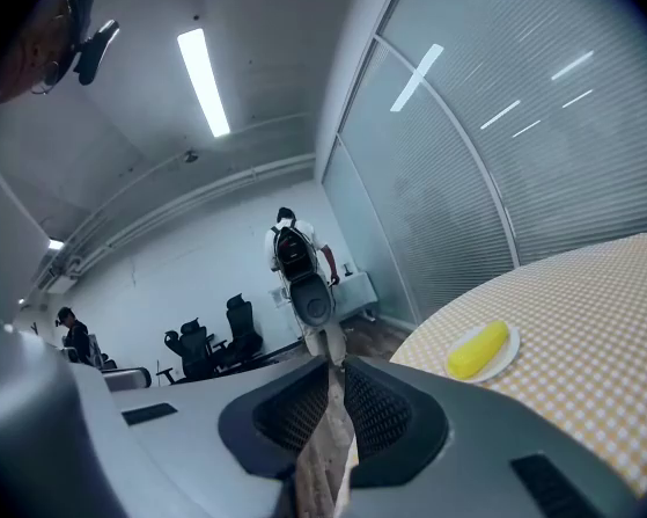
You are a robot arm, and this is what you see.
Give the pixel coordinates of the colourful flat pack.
Not in this picture
Given the surface at 280,290 and the corn cob, return the one farther from the camera.
surface at 280,290
